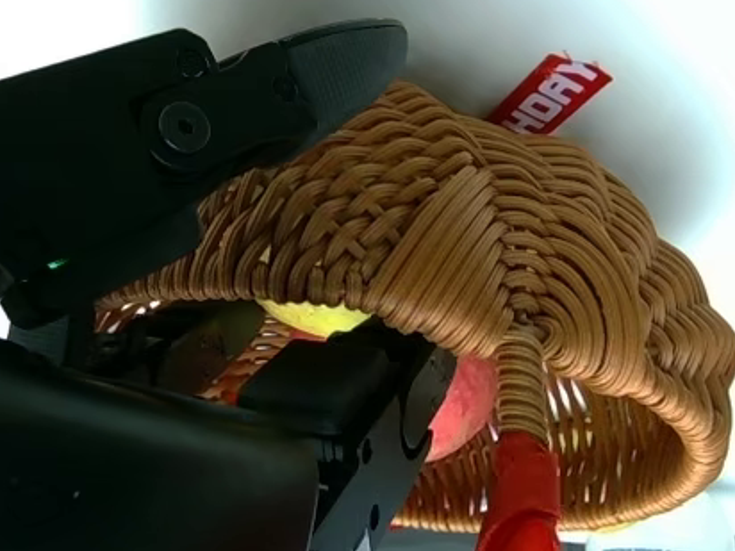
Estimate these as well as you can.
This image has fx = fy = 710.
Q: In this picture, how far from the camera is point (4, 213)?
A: About 72 mm.
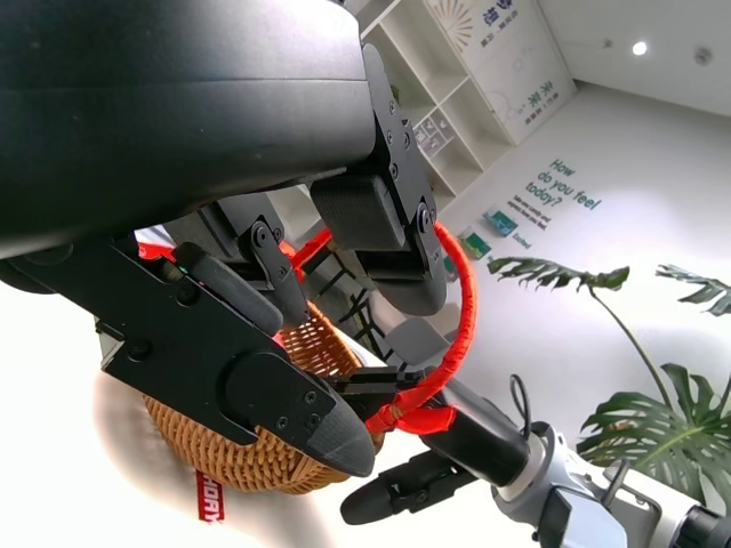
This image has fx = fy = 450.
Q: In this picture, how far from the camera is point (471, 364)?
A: About 3125 mm.
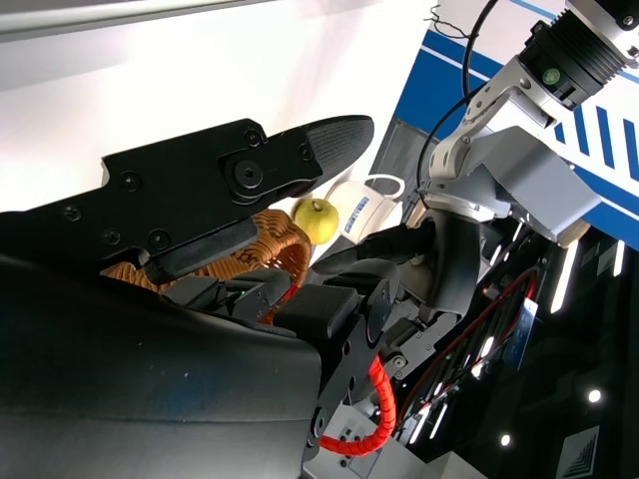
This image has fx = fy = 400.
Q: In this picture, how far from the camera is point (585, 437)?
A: About 2929 mm.
